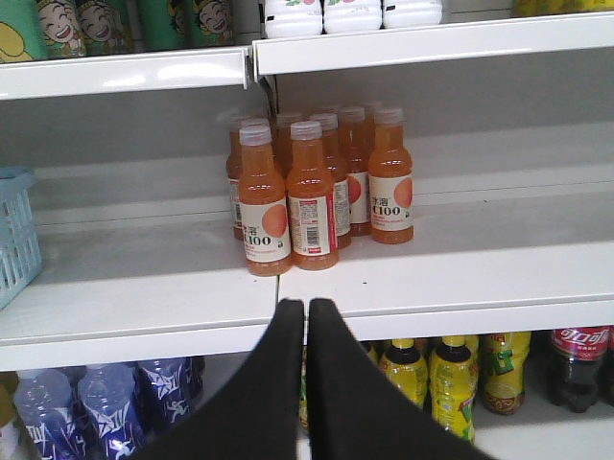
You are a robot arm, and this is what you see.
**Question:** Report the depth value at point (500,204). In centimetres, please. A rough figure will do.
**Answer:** 82 centimetres.

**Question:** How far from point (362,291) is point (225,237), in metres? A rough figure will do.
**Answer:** 0.29 metres.

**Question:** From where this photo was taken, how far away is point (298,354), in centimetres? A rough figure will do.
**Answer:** 9 centimetres.

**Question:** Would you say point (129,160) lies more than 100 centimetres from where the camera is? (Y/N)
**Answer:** N.

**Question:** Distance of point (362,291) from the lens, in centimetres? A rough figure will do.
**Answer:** 58 centimetres.

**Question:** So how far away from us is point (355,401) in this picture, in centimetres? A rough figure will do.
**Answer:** 7 centimetres.

